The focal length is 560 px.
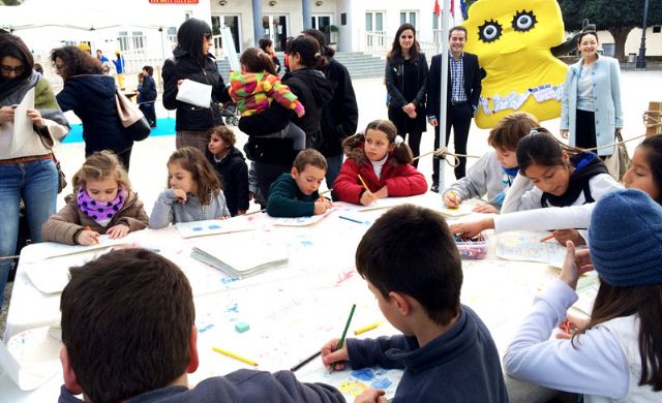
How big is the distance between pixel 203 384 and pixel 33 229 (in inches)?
96.8

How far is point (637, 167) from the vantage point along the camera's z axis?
1917 mm

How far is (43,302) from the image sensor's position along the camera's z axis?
5.66ft

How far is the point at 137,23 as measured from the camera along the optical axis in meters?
9.96

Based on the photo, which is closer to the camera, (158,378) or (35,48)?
(158,378)

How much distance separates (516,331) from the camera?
1.40m

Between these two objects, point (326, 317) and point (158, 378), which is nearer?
point (158, 378)

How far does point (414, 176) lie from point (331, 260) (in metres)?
1.09

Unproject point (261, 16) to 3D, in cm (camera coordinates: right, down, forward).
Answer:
(-283, -752, 2262)

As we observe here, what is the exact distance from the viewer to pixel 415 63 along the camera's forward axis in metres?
5.21

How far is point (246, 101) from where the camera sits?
11.0 ft

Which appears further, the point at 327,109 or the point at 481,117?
the point at 481,117

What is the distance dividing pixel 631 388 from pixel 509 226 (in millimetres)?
1047

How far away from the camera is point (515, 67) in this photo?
18.8 feet

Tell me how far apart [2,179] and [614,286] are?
2.73m

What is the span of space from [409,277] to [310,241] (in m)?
1.17

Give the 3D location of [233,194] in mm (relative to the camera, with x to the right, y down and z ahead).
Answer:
(-612, -42, 3494)

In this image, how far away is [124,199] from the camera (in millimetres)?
2510

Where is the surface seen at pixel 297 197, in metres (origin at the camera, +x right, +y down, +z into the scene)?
(-0.17, -0.02, 2.76)

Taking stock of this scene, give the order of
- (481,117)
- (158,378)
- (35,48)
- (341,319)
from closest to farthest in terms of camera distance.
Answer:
(158,378) < (341,319) < (481,117) < (35,48)

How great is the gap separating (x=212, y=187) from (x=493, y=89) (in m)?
3.90

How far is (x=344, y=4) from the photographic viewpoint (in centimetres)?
2522

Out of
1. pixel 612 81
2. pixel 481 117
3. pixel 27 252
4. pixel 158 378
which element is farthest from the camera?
pixel 481 117
